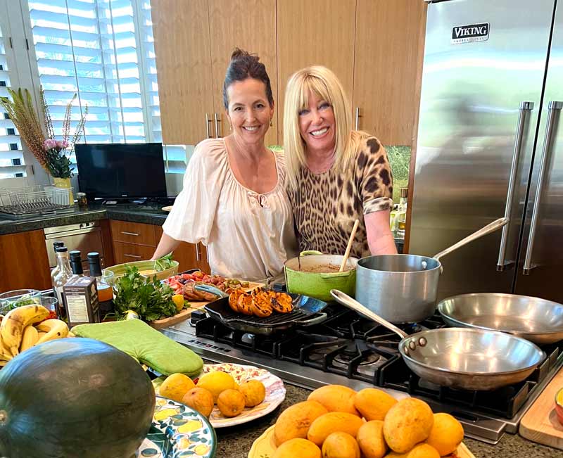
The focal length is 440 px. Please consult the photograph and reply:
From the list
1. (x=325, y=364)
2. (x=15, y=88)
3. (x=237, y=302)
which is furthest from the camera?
(x=15, y=88)

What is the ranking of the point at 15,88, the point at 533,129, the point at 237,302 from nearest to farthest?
the point at 237,302 → the point at 533,129 → the point at 15,88

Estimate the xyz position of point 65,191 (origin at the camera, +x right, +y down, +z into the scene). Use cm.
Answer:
(-183, -32, 371)

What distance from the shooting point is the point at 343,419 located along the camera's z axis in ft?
2.14

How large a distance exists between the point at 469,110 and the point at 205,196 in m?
1.41

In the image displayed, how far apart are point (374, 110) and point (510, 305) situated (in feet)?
6.03

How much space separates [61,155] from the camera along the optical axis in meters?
3.83

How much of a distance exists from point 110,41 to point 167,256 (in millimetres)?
3246

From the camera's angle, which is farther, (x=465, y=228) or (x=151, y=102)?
(x=151, y=102)

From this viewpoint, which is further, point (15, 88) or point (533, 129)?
point (15, 88)

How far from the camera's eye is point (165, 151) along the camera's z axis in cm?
423

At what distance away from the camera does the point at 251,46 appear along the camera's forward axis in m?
3.17

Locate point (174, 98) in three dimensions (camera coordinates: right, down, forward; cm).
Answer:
(-90, -110, 369)

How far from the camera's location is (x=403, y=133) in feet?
8.61

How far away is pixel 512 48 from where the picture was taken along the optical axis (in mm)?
2055

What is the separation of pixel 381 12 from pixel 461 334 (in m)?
2.22

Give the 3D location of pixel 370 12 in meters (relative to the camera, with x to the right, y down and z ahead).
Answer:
(0.53, -1.29, 2.60)

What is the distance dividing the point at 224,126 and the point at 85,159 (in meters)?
1.42

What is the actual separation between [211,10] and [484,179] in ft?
7.75

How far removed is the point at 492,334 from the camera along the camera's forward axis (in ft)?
2.99

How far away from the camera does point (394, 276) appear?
1044 mm

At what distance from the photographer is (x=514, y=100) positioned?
2.09m

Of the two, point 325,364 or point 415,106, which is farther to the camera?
point 415,106
